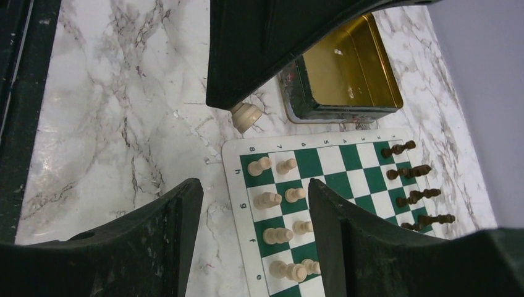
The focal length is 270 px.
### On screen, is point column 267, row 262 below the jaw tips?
Yes.

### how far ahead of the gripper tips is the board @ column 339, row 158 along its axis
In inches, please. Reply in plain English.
I'd say 5.8 inches.

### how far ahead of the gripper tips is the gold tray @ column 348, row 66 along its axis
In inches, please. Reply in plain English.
I'd say 11.9 inches.

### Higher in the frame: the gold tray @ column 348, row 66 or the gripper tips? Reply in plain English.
The gold tray @ column 348, row 66 is higher in the frame.

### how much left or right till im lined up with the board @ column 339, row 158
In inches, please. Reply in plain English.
Close to 4.3 inches to the right.

